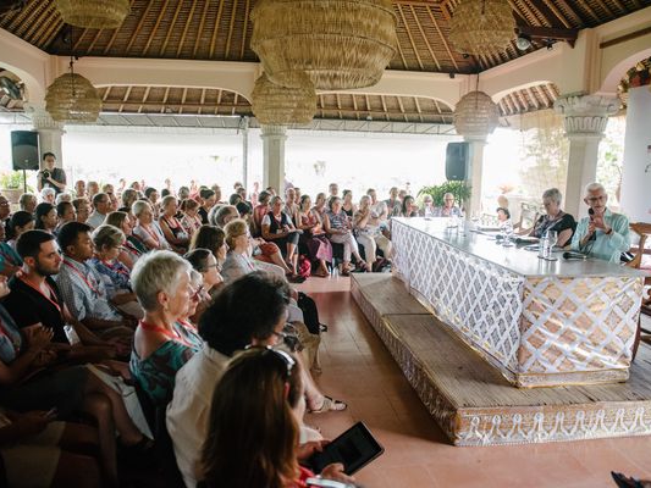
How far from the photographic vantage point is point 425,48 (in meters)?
11.2

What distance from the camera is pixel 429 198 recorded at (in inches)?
407

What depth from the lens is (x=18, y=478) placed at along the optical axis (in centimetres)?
215

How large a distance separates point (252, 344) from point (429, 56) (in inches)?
410

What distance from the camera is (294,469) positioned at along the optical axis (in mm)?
1562

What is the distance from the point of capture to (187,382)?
201 cm

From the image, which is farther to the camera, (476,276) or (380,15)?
(476,276)

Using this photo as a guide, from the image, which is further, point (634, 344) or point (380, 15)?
point (634, 344)

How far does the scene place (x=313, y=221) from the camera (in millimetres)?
8985

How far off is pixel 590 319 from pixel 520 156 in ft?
43.3

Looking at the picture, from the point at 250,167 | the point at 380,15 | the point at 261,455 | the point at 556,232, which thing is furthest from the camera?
the point at 250,167

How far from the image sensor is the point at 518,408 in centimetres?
355

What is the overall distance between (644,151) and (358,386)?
6.70 meters

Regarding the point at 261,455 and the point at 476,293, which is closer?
the point at 261,455

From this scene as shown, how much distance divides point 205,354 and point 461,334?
10.6 feet

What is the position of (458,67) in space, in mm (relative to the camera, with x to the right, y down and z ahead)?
(2905, -3852, 11631)

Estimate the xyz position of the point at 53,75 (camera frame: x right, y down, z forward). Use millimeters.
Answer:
(-5381, -3342, 10558)

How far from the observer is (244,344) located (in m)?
2.15

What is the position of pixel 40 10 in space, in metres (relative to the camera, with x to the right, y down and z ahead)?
(-4.79, -3.94, 8.99)

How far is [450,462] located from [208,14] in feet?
30.2

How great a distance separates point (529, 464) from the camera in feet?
11.0

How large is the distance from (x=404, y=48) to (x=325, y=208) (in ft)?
13.9

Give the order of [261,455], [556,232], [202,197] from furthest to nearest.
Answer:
[202,197] > [556,232] > [261,455]
